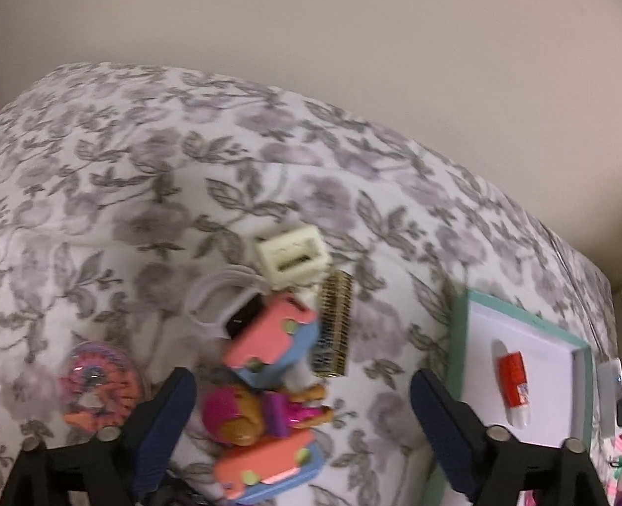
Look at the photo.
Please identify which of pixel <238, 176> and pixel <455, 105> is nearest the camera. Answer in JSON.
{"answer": "pixel <238, 176>"}

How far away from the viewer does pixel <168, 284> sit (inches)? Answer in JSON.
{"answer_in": 8.8}

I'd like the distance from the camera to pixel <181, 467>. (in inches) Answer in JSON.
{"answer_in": 6.1}

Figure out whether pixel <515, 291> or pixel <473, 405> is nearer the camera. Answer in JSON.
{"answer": "pixel <473, 405>"}

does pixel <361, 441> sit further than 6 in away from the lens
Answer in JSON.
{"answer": true}

